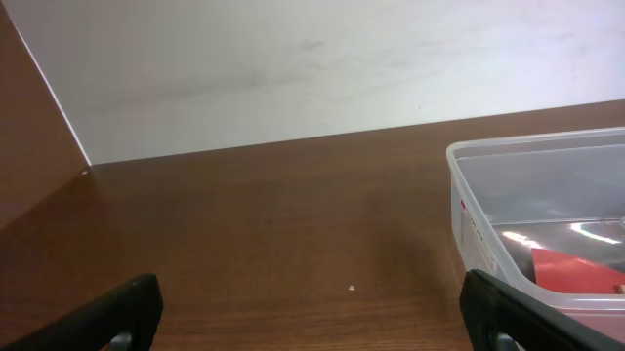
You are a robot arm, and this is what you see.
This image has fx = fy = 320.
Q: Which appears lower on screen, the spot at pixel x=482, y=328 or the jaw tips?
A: The spot at pixel x=482, y=328.
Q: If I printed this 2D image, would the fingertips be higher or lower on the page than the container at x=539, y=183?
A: Lower.
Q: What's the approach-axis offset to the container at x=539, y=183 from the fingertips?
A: 207 mm.
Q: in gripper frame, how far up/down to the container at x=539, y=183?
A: Down by 72 mm.
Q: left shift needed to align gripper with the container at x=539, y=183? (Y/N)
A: N.
